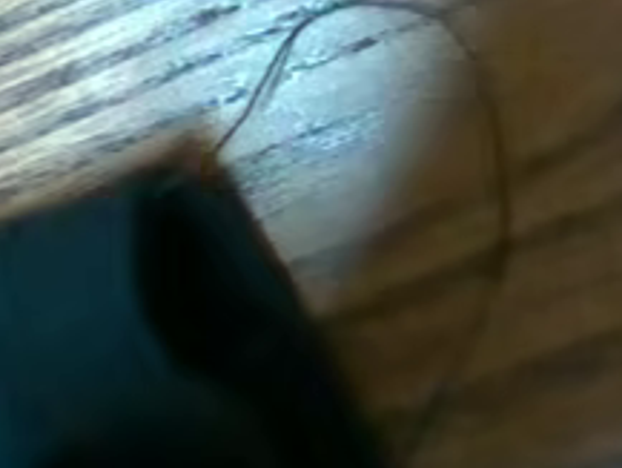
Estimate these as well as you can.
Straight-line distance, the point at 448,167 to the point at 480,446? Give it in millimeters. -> 26
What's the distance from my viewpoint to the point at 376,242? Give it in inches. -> 3.5
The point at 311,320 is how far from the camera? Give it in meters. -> 0.091
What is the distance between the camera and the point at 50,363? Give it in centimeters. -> 9.1
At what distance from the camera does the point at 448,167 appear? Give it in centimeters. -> 8.5
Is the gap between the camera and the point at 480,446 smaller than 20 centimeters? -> yes
